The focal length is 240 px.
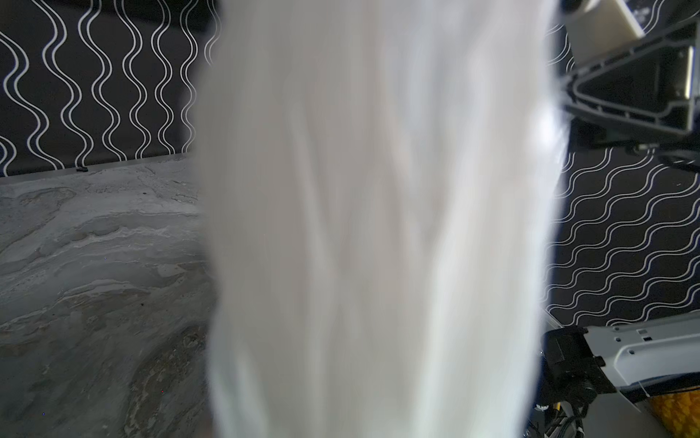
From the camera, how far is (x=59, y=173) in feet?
1.217

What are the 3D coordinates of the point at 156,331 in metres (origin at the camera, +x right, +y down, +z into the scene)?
(-0.229, 0.141, 0.297)

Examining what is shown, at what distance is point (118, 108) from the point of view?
39.6 cm

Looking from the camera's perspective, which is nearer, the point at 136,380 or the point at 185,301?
the point at 136,380

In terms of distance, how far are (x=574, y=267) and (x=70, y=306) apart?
0.961 meters

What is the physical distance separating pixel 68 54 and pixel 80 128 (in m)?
0.103

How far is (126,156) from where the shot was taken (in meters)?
0.446

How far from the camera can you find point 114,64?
36.0cm

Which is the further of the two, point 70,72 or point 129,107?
point 129,107

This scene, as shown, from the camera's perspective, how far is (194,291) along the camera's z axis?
1.131 ft

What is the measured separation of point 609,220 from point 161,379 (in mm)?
862

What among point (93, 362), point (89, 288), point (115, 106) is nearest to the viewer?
point (93, 362)

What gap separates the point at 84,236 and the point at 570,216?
0.937m

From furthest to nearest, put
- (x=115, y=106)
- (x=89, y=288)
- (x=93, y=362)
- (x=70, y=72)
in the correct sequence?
1. (x=115, y=106)
2. (x=70, y=72)
3. (x=89, y=288)
4. (x=93, y=362)

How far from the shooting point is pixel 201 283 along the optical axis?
0.356 metres

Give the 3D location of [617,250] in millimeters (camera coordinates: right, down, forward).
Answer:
(623, 90, 559)

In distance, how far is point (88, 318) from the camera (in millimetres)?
279

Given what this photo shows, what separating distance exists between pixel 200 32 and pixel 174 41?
46 mm

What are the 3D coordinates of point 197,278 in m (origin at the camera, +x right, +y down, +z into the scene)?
(-0.215, 0.096, 0.358)

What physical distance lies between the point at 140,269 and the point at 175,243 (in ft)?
0.181

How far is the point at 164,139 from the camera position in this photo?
1.573ft

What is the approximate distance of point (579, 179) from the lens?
1.827ft

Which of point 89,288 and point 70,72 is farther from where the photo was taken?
point 70,72
